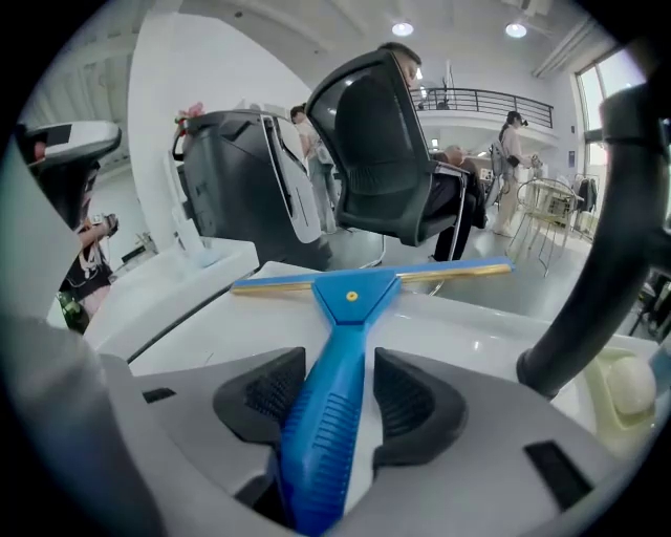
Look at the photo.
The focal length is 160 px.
**Question:** How far does the squeegee @ (345, 305) sit from the spot at pixel (436, 221)? Give it in inches. Use a full sentence.
**Answer:** The estimated distance from the squeegee @ (345, 305) to the spot at pixel (436, 221) is 24.3 in.

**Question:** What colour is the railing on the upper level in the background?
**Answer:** The railing is black.

**Question:** Could you figure out which of the squeegee @ (345, 305) and the spot at pixel (436, 221) is farther away? Use a full sentence.
**Answer:** Of the pair the squeegee @ (345, 305) and the spot at pixel (436, 221), the one farther out is the spot at pixel (436, 221).

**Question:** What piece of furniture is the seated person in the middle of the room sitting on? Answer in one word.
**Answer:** Chair

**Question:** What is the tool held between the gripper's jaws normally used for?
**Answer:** It is normally used for wiping water off windows and other smooth surfaces.

**Question:** Tell me the distance between the camera and the spot at pixel (472, 211). Give it in inches. Use a full sentence.
**Answer:** Looking through the camera, the spot at pixel (472, 211) is about 27.3 in away.

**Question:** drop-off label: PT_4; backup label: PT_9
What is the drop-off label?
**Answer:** PT_4

